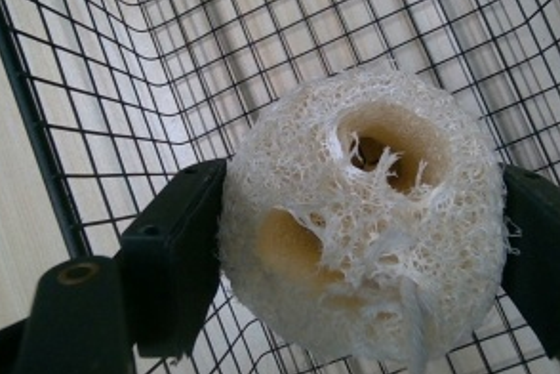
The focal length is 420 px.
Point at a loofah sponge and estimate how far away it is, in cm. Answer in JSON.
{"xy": [362, 228], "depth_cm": 7.0}
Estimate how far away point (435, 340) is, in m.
0.072
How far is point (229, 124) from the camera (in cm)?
17.5
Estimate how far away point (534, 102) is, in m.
0.159
